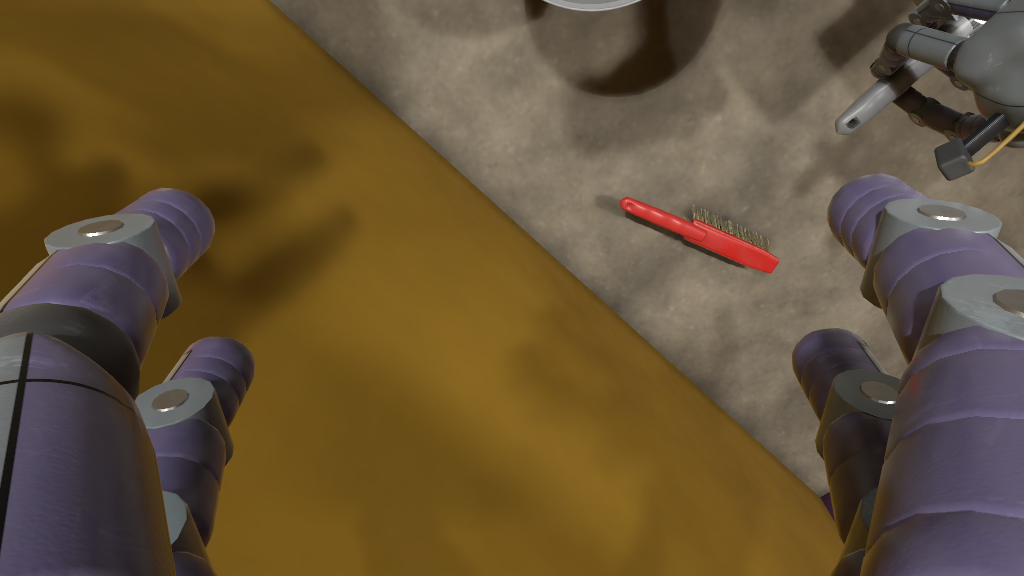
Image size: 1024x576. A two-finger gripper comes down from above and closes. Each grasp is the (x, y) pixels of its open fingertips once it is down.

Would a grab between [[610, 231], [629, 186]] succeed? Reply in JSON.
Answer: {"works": false, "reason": "off_balance"}

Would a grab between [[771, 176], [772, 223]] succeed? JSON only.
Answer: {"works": false, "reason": "misses"}

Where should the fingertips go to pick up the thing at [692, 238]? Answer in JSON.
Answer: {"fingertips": [[687, 243], [706, 213]]}

